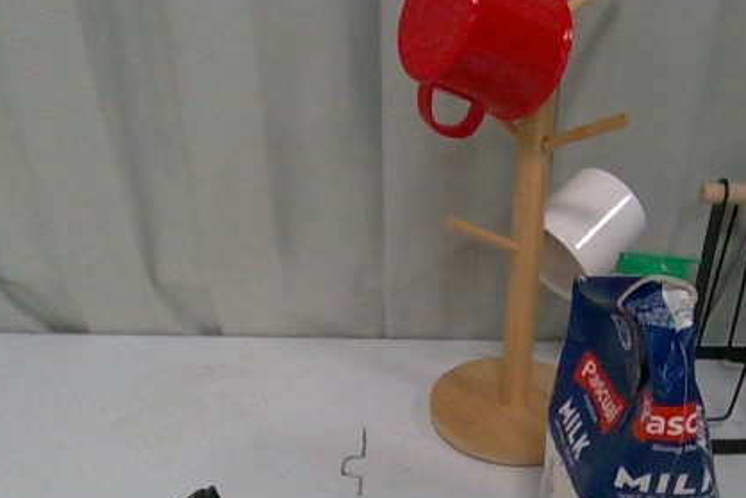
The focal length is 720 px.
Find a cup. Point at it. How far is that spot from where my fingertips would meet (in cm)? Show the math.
Where the fingertips would meet: at (501, 496), depth ≈ 10.2 cm
Cup: at (484, 33), depth ≈ 34.7 cm
Ahead = object depth - fingertip depth = 34.7 - 10.2 = 24.5 cm
Right of the fingertips ≈ 1.4 cm
Down from the fingertips ≈ -17.5 cm
Distance = √(ahead² + right² + down²) = √(24.5² + 1.4² + (-17.5)²) = 30.1 cm
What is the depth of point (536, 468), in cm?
49.4
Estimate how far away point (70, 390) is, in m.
0.565
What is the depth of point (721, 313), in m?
0.592
